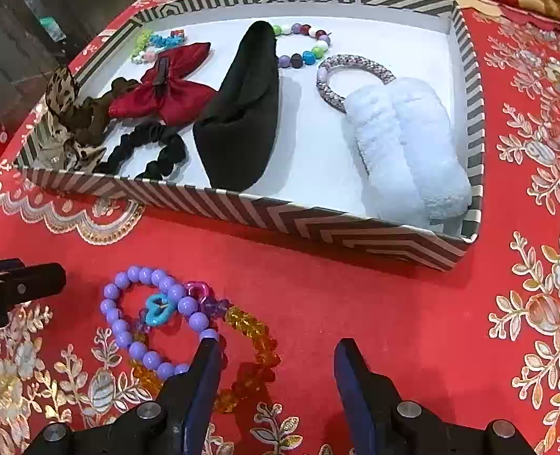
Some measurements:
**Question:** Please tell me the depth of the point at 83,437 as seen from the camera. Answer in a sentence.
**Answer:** The depth of the point at 83,437 is 6.2 centimetres.

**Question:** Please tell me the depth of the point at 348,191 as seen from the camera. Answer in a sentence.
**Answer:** The depth of the point at 348,191 is 16.9 centimetres.

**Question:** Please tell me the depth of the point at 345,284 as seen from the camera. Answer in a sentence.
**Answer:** The depth of the point at 345,284 is 14.9 centimetres.

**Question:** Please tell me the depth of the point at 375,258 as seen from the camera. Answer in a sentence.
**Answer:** The depth of the point at 375,258 is 15.2 centimetres.

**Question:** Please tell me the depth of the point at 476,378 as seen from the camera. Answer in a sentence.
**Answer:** The depth of the point at 476,378 is 11.7 centimetres.

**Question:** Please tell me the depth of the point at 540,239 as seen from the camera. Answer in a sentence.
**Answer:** The depth of the point at 540,239 is 13.7 centimetres.

